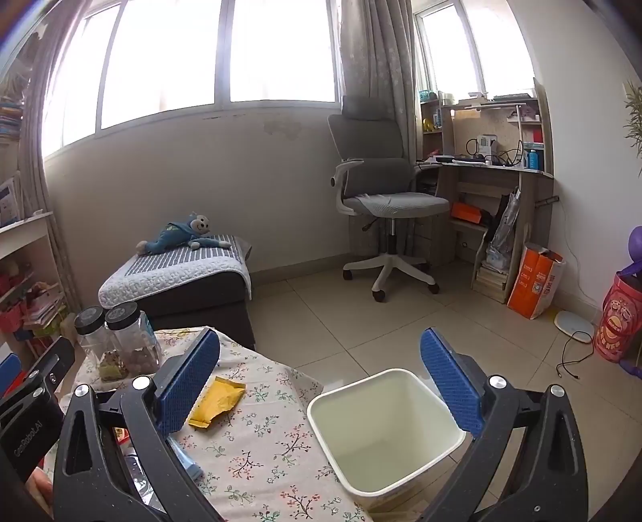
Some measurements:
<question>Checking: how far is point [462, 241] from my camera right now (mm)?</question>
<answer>1633 mm</answer>
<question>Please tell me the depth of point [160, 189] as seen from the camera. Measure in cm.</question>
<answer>108.4 cm</answer>
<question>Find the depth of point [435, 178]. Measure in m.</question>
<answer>1.442 m</answer>
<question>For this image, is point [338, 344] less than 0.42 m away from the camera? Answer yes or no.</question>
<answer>no</answer>
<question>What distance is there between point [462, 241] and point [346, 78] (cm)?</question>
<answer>139.8 cm</answer>
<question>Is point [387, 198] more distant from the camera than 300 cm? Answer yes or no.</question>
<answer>no</answer>
